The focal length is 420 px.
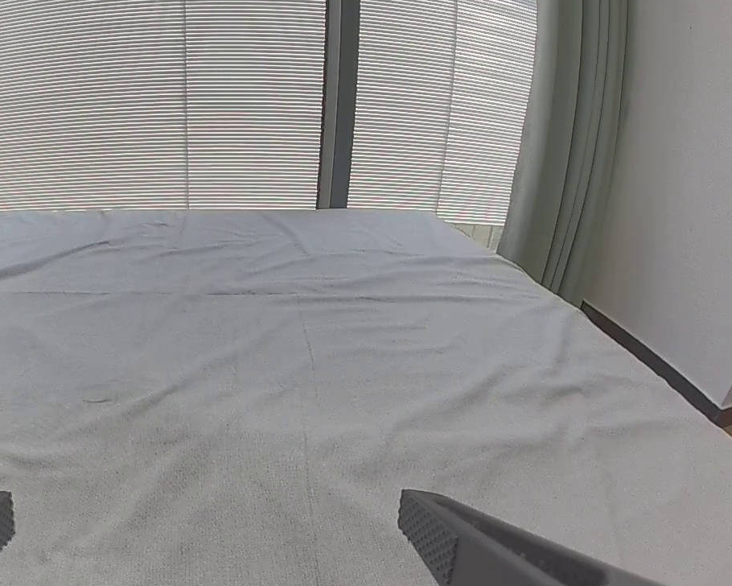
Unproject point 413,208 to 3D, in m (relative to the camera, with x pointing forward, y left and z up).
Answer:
(1.613, -0.183, 0.311)

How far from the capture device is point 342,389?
1.797 ft

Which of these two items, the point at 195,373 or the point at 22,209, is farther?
the point at 22,209

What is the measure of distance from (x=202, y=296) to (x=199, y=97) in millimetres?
932

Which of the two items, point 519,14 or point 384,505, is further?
point 519,14

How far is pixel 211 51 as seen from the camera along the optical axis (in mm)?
1237

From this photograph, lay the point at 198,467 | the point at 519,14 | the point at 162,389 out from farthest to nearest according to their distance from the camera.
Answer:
the point at 519,14 > the point at 162,389 > the point at 198,467

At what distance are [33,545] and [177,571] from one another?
13.4cm

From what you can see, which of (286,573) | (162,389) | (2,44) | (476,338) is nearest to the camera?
(286,573)

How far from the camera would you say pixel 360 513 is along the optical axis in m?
0.370

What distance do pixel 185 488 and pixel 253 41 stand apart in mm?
1422

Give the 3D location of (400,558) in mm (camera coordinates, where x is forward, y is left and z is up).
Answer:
(336, -44, -223)

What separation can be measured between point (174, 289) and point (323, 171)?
2.960 ft

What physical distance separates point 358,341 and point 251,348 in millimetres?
170

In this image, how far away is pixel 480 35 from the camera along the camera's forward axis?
1428mm

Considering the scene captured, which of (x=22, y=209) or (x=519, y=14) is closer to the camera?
(x=22, y=209)

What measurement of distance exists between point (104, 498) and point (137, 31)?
1.444 m

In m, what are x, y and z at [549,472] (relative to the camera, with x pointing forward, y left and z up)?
(0.464, -0.218, -0.195)

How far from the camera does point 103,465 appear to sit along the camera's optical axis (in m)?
0.344

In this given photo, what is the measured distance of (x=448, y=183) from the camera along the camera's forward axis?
1613mm

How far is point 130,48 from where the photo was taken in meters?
1.126

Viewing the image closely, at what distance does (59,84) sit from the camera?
1068 mm

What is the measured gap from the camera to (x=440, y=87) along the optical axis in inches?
57.38
